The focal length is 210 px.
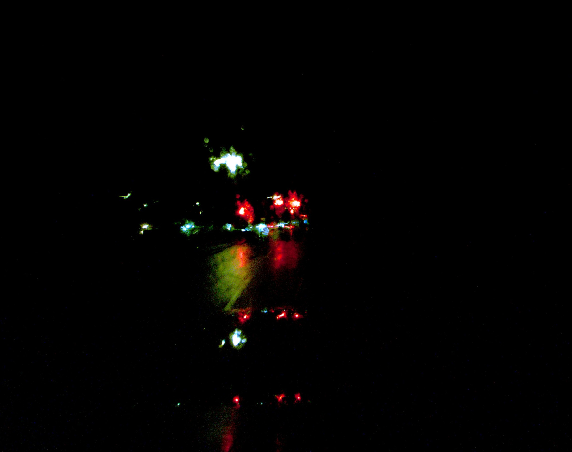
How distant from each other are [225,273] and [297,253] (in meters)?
5.16

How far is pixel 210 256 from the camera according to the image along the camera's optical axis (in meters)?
10.4

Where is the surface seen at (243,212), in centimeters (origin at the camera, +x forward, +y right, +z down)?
(3470, -760, -196)

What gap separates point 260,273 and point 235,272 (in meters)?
0.77

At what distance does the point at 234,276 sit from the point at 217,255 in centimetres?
454

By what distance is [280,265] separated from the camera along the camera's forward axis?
792cm

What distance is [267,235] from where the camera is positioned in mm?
56186

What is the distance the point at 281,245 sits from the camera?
51.6 ft

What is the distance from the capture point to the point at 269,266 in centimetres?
766

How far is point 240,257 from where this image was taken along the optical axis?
9.91 meters

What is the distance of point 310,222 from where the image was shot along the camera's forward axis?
46529 millimetres

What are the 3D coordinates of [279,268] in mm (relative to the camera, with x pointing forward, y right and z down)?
(7494, -369, 1521)

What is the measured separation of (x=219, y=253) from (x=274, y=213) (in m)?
45.2

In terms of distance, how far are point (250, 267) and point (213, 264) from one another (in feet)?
5.49

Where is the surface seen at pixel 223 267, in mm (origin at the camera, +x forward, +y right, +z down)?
(7587, -2370, 1500)

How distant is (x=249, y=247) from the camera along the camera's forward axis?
47.6 ft

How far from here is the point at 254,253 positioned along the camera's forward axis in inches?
440
